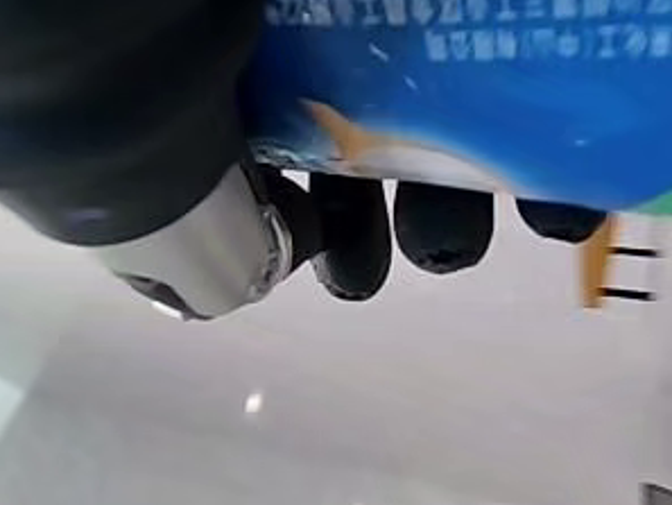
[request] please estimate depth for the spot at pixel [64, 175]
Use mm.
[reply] That's 84mm.
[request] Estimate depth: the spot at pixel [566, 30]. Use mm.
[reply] It's about 71mm away.
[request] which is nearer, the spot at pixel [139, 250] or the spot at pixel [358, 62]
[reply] I'd say the spot at pixel [358, 62].
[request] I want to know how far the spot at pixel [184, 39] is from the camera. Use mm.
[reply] Somewhere near 74mm.
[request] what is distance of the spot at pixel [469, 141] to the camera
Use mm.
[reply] 85mm.
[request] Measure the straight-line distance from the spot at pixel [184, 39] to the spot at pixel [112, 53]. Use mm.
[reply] About 8mm.
